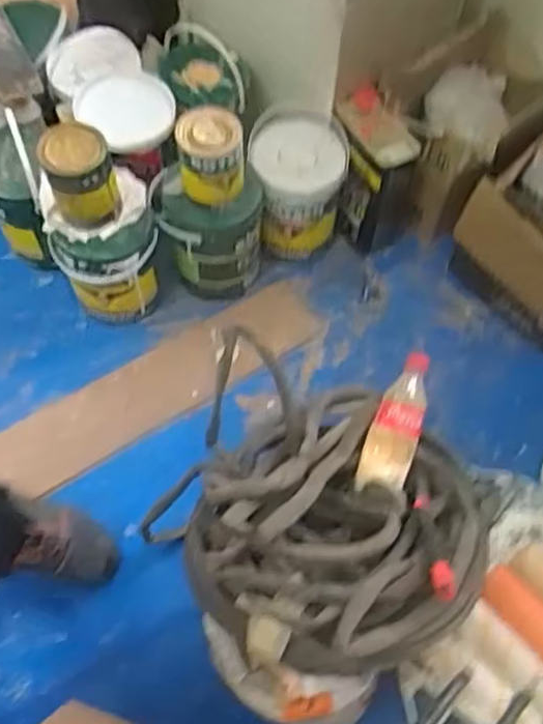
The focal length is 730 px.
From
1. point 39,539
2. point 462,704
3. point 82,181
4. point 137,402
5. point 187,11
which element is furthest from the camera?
point 187,11

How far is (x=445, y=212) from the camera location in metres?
1.445

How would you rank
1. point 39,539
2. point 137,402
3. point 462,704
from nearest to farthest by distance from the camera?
point 462,704 → point 39,539 → point 137,402

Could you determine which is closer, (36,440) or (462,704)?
(462,704)

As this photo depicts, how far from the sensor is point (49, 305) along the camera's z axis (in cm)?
144.1

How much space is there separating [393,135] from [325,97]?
144 millimetres

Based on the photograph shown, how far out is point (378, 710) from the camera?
3.317 ft

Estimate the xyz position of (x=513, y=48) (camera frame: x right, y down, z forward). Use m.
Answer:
(0.487, -0.622, 1.522)

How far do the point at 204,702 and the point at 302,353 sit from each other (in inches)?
25.80

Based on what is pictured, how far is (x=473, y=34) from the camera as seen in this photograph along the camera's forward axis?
1.522 m

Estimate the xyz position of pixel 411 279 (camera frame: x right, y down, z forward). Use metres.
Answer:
(0.289, -0.165, 1.508)

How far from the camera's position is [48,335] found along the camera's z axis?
4.608ft

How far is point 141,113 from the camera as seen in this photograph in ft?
4.408

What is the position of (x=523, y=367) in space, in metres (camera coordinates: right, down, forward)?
(0.497, 0.013, 1.420)

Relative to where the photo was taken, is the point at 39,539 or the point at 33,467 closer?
the point at 39,539

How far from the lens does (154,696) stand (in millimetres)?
1083

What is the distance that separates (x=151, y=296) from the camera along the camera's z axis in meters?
1.394

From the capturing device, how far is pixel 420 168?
142.1 cm

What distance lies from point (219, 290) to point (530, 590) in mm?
823

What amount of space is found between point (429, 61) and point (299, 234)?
41.5cm

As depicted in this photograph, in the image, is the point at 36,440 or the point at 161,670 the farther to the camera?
the point at 36,440

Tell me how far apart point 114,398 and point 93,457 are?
0.112 meters

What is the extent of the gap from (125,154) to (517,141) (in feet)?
2.467
